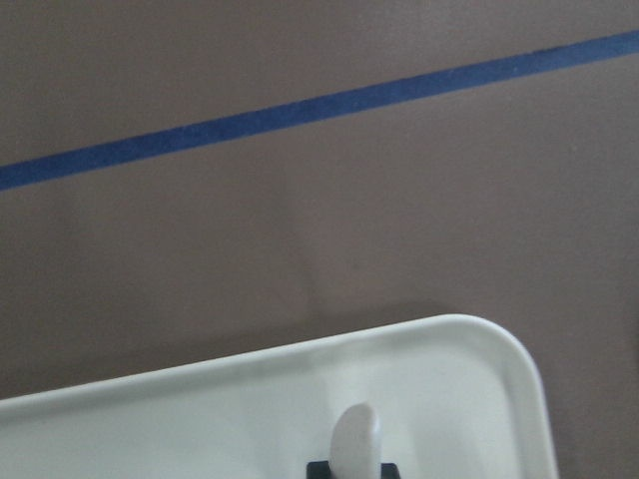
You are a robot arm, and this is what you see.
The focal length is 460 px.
the point at (410, 242) distance from viewpoint: 191mm
the point at (298, 140) depth from viewpoint: 194mm
the point at (297, 342) camera depth: 185mm
distance from camera to the point at (84, 335): 183mm
the point at (323, 156) camera range: 193mm
measured distance the point at (410, 242) to the point at (323, 156): 51mm
the point at (316, 22) distance from lens: 199mm
